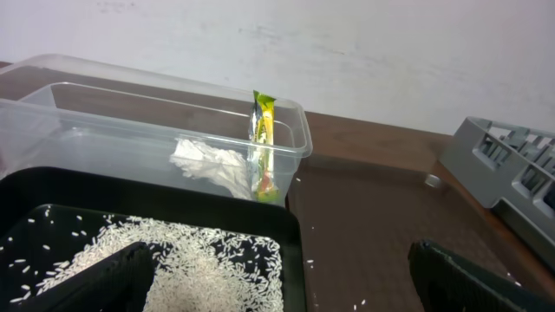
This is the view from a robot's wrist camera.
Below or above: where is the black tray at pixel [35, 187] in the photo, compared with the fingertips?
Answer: Above.
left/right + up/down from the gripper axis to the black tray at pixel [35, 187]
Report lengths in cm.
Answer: Left 23.0 centimetres / down 7.0 centimetres.
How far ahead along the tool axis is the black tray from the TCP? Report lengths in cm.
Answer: 15.2 centimetres.
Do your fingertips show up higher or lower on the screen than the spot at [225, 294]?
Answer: Higher.
